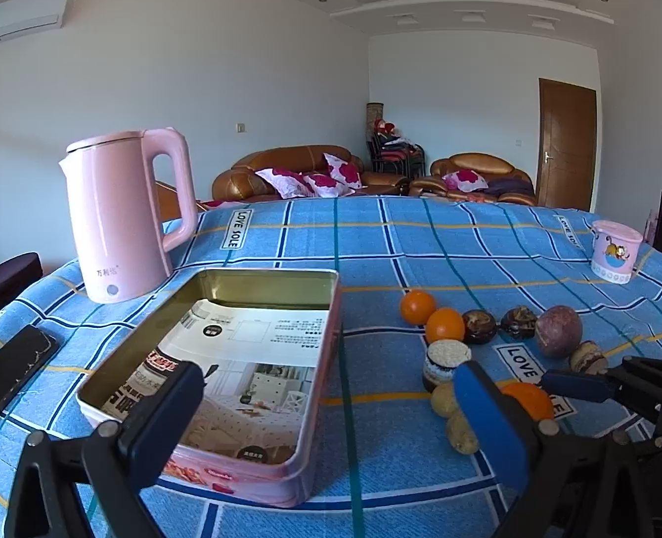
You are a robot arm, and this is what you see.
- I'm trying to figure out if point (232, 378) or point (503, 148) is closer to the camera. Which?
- Going with point (232, 378).
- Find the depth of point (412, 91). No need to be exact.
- Depth: 3.8 m.
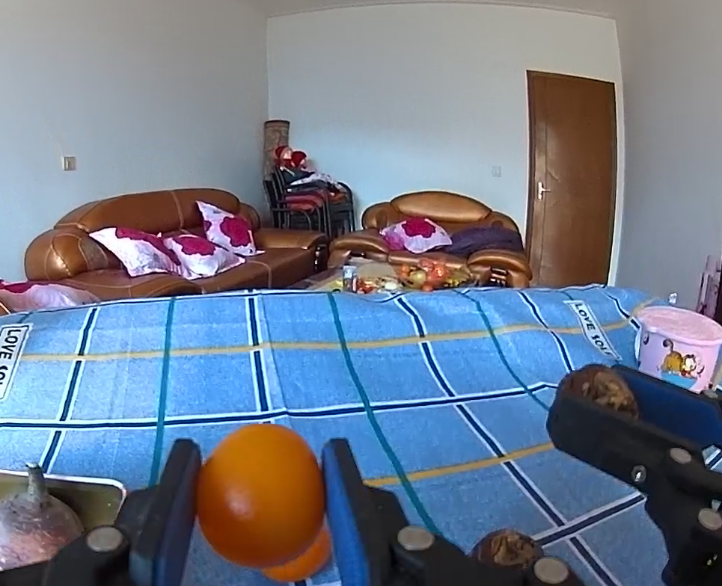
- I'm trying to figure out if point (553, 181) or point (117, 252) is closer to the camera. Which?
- Going with point (117, 252).
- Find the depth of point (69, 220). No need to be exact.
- Depth: 2.2 m.
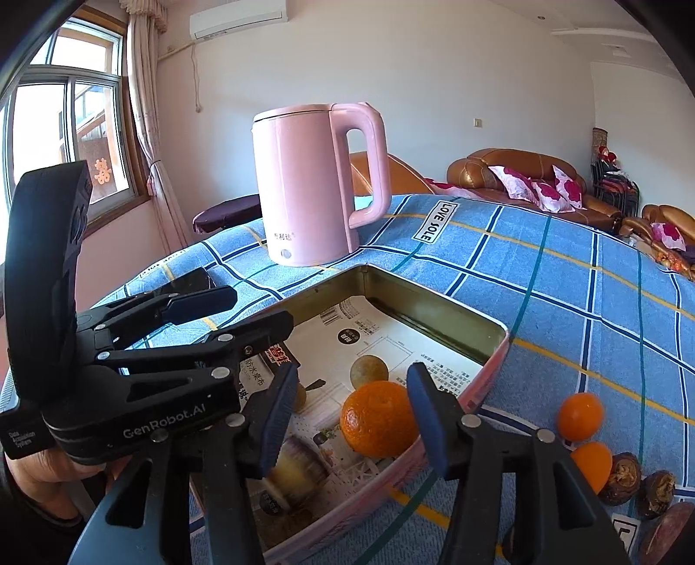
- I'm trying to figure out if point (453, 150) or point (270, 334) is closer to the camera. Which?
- Going with point (270, 334).
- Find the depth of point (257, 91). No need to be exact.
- Depth: 1.5 m.
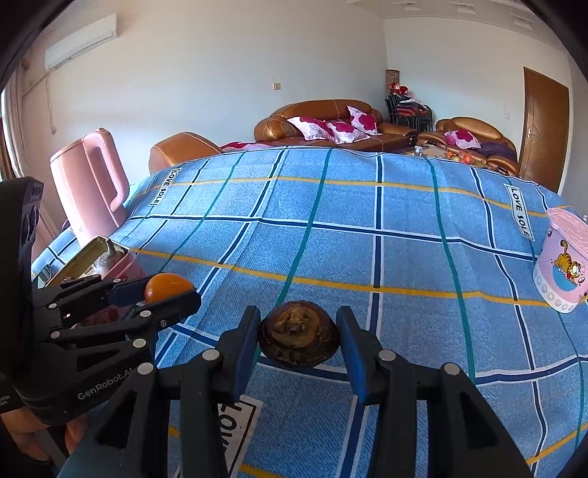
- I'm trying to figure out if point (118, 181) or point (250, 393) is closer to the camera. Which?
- Going with point (250, 393).
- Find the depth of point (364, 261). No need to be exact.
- Depth: 0.2 m.
